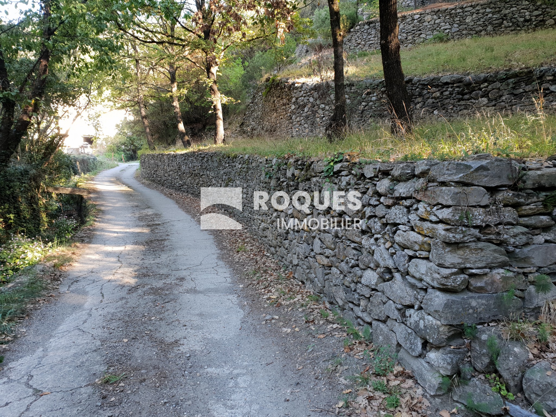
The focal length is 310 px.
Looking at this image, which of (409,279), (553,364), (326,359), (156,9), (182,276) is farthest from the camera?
(156,9)

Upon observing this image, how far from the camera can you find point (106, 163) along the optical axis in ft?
118

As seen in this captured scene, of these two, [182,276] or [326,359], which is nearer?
[326,359]

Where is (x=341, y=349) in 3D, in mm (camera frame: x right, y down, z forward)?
(868, 1924, 4199)

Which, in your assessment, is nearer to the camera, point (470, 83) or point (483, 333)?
point (483, 333)

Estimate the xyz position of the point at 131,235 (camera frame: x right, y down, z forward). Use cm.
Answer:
(-465, 87, 977)

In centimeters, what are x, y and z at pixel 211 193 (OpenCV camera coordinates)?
(-281, -63, 1297)

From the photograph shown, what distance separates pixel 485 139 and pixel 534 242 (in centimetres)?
139

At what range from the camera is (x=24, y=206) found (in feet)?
31.1

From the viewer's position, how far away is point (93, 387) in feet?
12.1

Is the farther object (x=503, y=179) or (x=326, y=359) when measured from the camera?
(x=326, y=359)

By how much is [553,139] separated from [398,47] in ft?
13.8

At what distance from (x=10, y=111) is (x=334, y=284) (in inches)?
400

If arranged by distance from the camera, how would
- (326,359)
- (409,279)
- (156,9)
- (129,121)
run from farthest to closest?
1. (129,121)
2. (156,9)
3. (326,359)
4. (409,279)

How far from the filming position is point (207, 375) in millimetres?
3977

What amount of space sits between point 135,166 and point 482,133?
37906 millimetres

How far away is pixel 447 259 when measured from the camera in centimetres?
301

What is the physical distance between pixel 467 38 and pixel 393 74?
13874 millimetres

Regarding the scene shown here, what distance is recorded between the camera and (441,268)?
306cm

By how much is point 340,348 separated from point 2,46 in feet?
37.9

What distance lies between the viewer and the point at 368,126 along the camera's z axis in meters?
9.60

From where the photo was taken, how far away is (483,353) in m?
2.91

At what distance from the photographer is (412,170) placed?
352 cm
